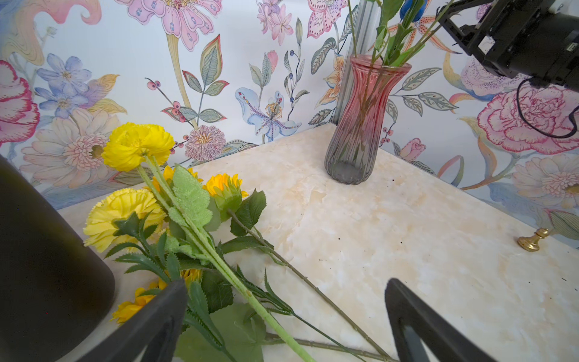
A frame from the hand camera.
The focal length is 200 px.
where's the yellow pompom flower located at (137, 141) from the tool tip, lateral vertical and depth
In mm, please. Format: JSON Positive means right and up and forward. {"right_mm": -170, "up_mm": 17, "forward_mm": 160}
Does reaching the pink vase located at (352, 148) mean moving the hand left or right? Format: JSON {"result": "right"}
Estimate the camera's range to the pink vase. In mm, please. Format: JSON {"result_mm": 384}
